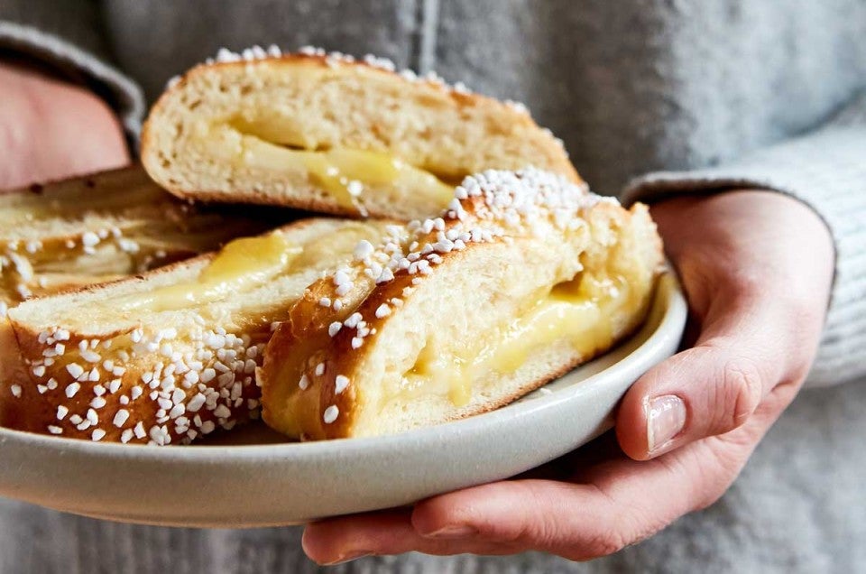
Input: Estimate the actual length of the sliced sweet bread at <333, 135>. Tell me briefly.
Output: From one end to the other, the sliced sweet bread at <333, 135> is roughly 0.118 m.
